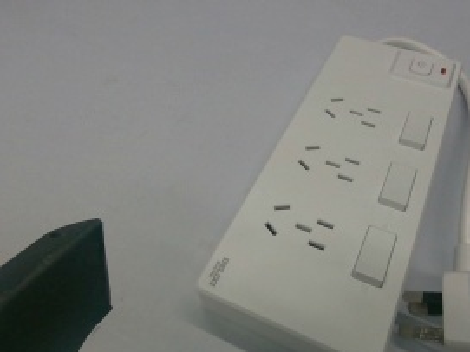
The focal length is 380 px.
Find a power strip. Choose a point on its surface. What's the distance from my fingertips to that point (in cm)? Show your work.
Where the fingertips would meet: pixel (284, 229), depth ≈ 11.2 cm
Power strip: pixel (302, 280), depth ≈ 17.1 cm
Forward = object depth − fingertip depth = 17.1 − 11.2 = 5.9 cm
Right of the fingertips ≈ 1.3 cm
Down from the fingertips ≈ 2.6 cm
Distance = √(forward² + right² + down²) = √(5.9² + 1.3² + 2.6²) = 6.6 cm
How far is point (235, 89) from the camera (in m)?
0.282
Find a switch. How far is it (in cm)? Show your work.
Location: (375, 252)
Edge pixels: (359, 251), (389, 261)
Size in the image = √((389 − 359)² + (261 − 251)²) = 32 px
Actual size ≈ 1.4 cm
Depth = focal length × actual size / size in the image = 380 × 1.4 / 32 = 16.6 cm
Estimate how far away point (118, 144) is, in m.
0.254
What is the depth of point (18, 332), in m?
0.062
